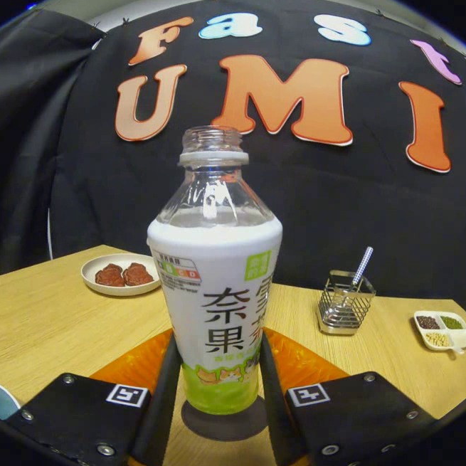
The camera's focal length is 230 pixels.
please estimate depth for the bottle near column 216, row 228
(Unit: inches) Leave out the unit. 3.1
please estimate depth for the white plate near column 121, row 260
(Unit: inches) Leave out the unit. 20.9
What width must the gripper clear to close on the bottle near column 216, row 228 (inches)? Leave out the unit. 1.8
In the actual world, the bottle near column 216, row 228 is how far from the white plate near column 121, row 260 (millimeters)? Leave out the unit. 519
